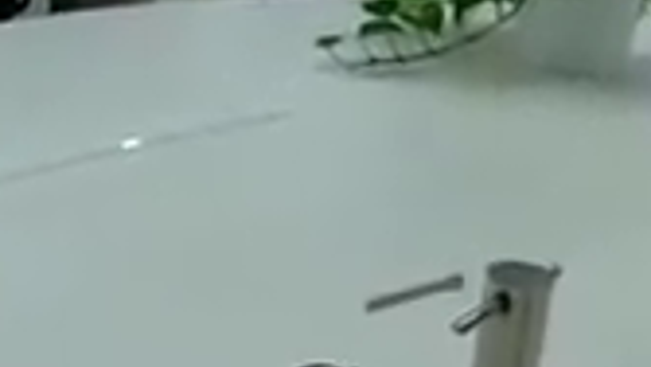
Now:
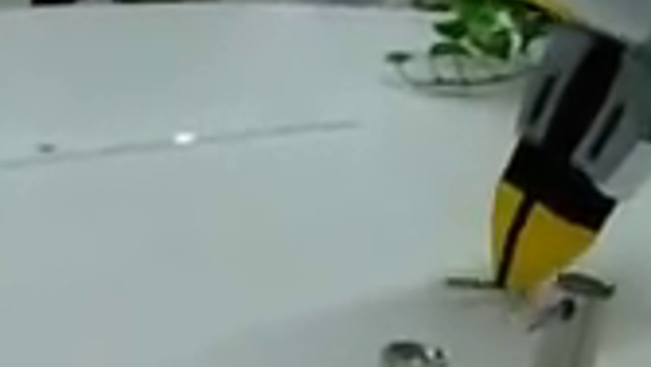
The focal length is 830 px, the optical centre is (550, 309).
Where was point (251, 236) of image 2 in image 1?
[174, 247]
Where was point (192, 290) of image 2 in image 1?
[113, 315]
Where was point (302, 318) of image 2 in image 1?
[229, 333]
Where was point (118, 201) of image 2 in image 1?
[37, 225]
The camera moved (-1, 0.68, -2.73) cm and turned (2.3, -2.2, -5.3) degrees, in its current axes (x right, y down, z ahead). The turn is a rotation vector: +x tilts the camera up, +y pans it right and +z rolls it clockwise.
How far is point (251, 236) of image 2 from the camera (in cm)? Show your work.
Match in image 1: (174, 247)
Lens distortion: too large to triangulate
Estimated depth ≈ 39.2 cm
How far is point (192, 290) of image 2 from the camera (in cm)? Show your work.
Match in image 1: (113, 315)
Lens distortion: too large to triangulate
Estimated depth ≈ 32.9 cm
